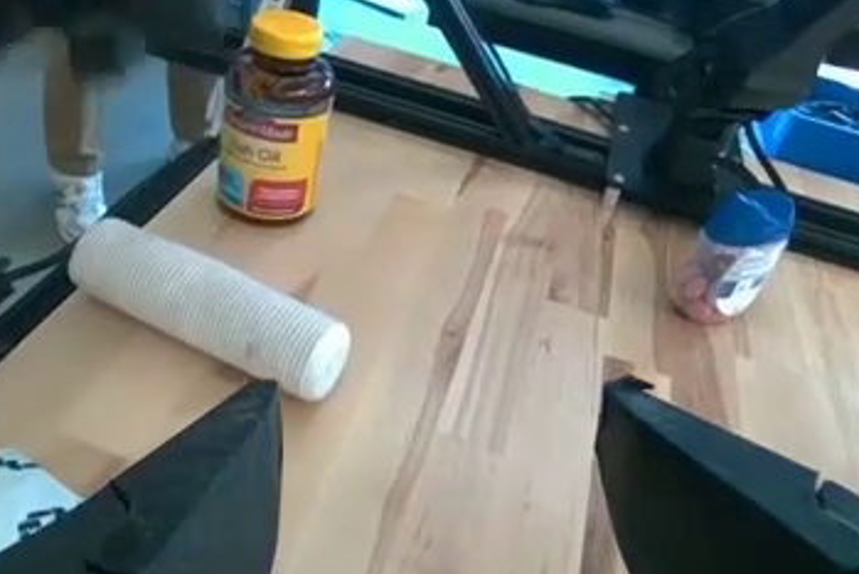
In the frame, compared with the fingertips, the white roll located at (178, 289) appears higher.
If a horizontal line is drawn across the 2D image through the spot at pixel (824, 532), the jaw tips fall above it.
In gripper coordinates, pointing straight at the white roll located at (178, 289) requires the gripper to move down.
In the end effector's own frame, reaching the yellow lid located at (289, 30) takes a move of 6.7 centimetres left, 2.3 centimetres up and 43.5 centimetres forward.
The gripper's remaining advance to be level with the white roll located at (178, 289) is 30.9 centimetres.
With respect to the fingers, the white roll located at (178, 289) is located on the left.
